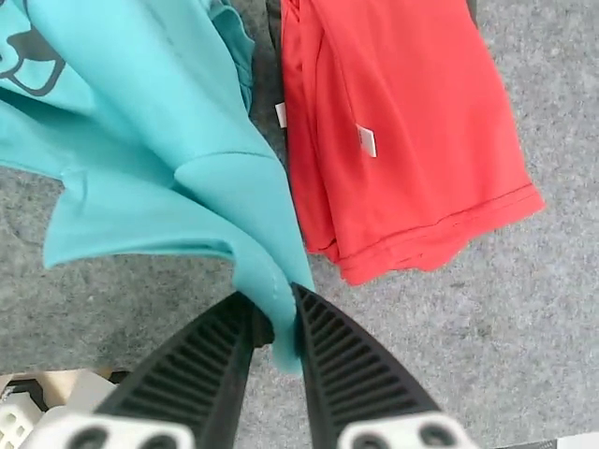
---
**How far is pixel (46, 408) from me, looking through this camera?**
approx. 25.2 cm

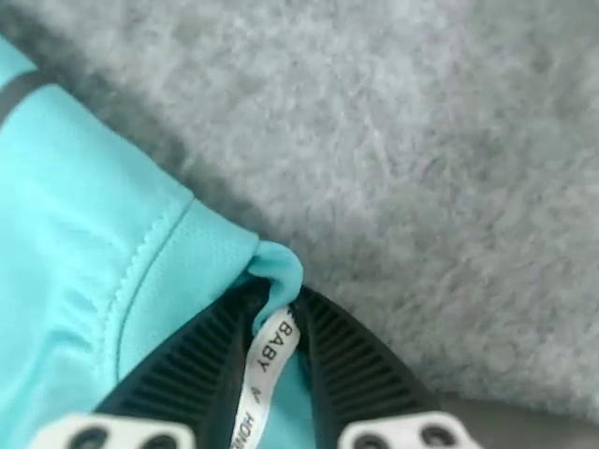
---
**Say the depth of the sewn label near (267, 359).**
approx. 11.3 cm

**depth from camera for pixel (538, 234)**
approx. 13.3 cm

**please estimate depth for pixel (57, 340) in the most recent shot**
approx. 11.0 cm

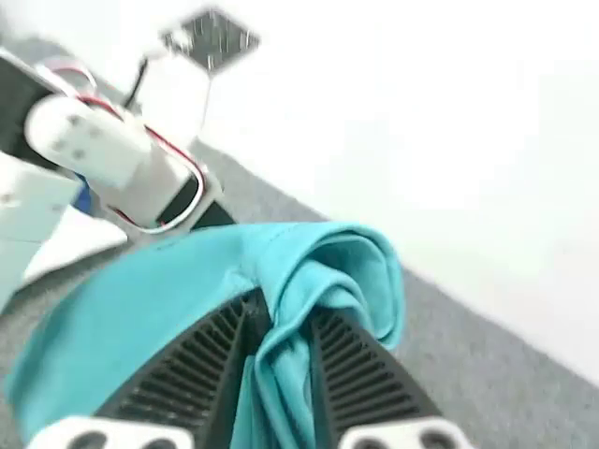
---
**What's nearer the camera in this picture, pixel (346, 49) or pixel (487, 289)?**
pixel (346, 49)

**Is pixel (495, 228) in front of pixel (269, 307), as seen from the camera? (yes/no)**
no

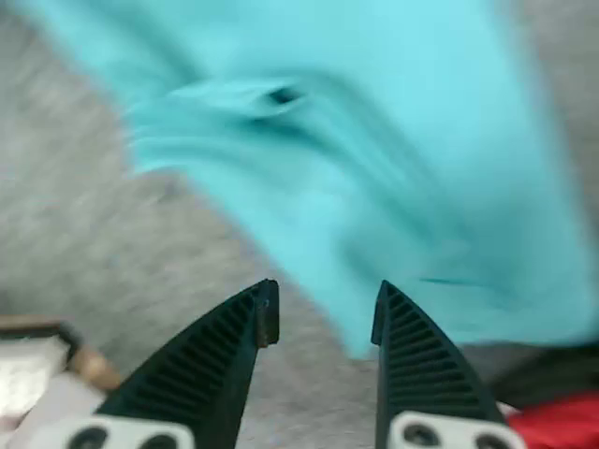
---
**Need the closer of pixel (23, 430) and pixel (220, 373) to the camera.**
pixel (220, 373)

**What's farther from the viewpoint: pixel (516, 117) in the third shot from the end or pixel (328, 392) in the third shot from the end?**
pixel (516, 117) in the third shot from the end

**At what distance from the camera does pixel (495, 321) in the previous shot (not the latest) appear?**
approx. 50.1 cm

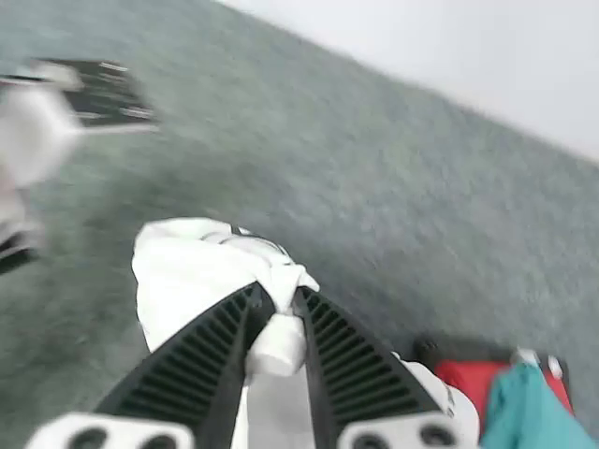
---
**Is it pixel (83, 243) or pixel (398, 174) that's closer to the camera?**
pixel (83, 243)

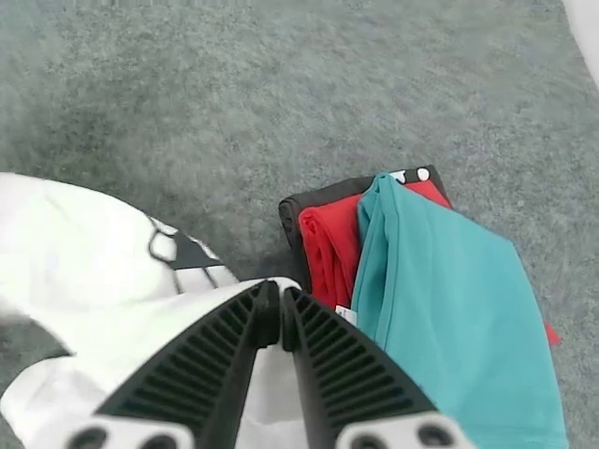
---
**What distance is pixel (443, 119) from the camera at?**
approx. 41.0 cm

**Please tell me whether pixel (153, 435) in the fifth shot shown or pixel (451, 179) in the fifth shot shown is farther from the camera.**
pixel (451, 179) in the fifth shot shown

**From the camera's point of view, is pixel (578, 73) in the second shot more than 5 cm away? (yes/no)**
yes

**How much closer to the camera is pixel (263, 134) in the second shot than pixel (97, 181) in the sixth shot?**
20.7 cm

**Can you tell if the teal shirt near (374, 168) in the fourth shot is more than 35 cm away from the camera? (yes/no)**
no

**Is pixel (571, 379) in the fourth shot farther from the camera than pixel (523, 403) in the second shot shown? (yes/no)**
yes

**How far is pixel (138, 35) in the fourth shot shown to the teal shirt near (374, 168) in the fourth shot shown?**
approx. 10.4 cm

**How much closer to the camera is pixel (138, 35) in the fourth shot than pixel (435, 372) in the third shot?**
27.8 cm

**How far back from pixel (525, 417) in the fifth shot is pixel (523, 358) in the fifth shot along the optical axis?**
approx. 8.7 cm

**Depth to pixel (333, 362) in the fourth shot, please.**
approx. 22.5 cm

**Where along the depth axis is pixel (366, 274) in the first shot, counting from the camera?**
approx. 24.0 cm

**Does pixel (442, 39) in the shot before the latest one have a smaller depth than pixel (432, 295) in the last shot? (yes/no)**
no

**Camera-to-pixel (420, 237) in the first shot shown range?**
approx. 26.7 cm

